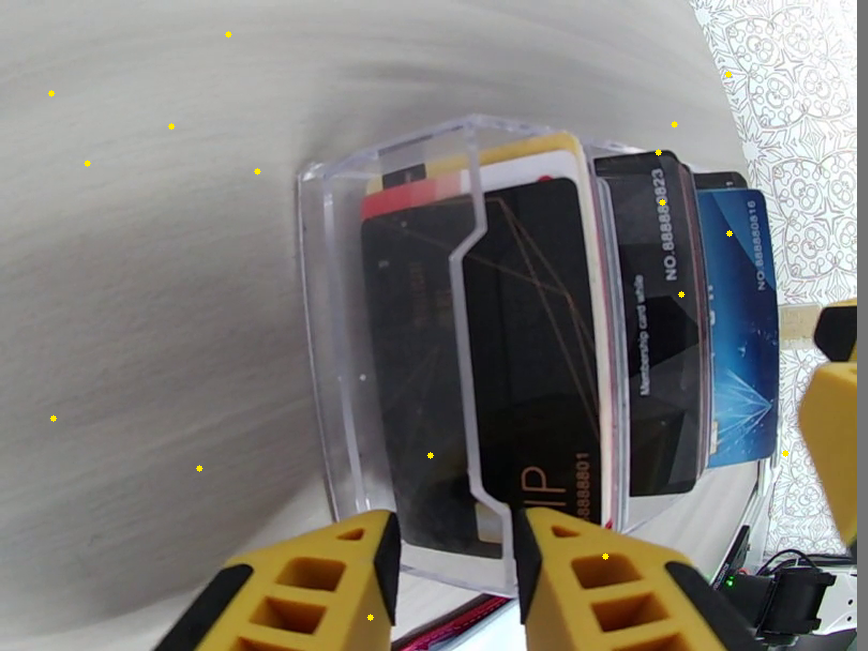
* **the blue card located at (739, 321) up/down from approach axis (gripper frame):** 3.3 centimeters up
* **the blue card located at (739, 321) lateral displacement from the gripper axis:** 8.6 centimeters to the right
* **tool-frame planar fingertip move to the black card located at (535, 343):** 1.6 centimeters to the right; 4.1 centimeters up
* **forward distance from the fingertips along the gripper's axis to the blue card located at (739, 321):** 4.0 centimeters
